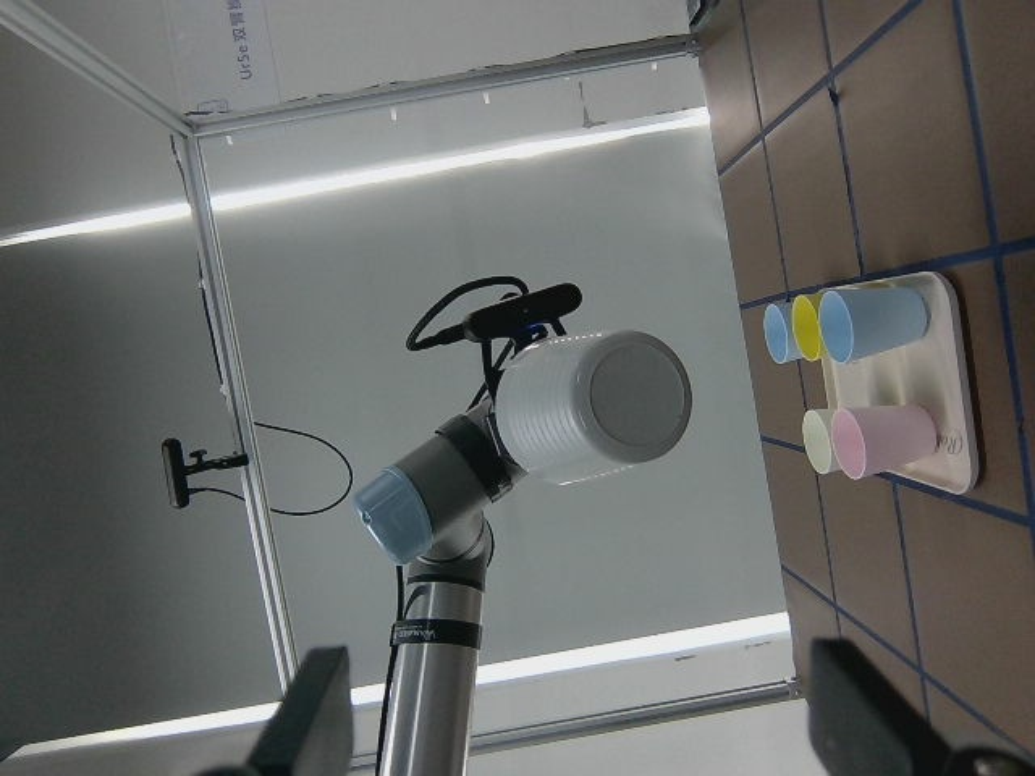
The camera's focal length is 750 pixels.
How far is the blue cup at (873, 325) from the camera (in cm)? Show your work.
Actual size ≈ 6.6 cm
Edge pixels: (872, 288), (875, 352)
Apparent size = √((875 - 872)² + (352 - 288)²) = 64 px
Distance = focal length · actual size / apparent size = 750 · 6.6 / 64 = 77.3 cm
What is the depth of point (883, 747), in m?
0.116
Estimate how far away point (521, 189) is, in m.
2.609
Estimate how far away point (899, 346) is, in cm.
77.4
